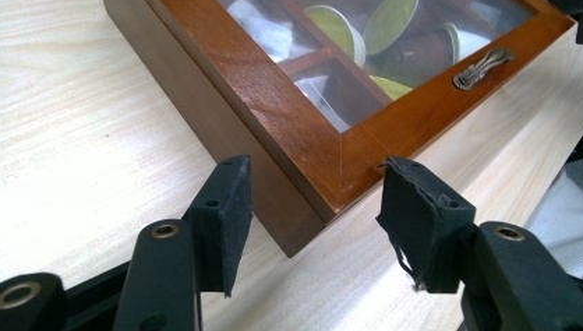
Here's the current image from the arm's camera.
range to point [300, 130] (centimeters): 11.3
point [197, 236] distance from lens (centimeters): 7.5
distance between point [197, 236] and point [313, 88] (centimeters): 8.5
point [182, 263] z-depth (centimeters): 6.0
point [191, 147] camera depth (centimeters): 16.2
